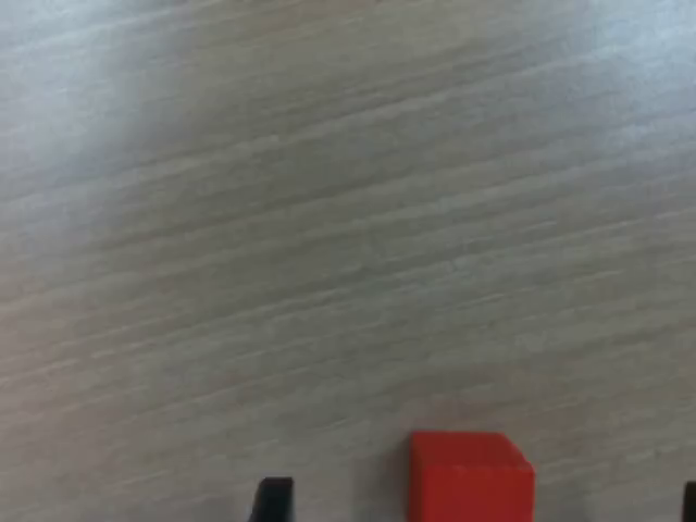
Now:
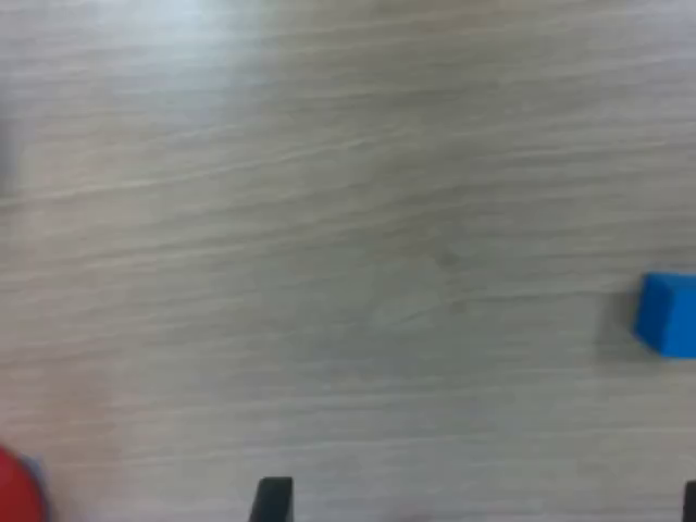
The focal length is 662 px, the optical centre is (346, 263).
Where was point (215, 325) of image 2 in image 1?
out of view
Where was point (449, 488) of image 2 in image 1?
out of view
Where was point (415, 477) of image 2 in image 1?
out of view
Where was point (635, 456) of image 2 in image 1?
out of view
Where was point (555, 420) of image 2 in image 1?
out of view
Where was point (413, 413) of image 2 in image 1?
out of view
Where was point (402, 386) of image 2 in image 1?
out of view
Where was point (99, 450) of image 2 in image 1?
out of view
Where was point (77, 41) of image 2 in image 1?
out of view
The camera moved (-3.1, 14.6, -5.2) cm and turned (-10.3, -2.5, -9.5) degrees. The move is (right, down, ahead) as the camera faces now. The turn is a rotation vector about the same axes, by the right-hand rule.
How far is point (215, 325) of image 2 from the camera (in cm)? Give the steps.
In image 1: out of view, so can't triangulate
Depth ≈ 27.2 cm
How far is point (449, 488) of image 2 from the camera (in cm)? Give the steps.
In image 1: out of view, so can't triangulate
Depth ≈ 28.5 cm
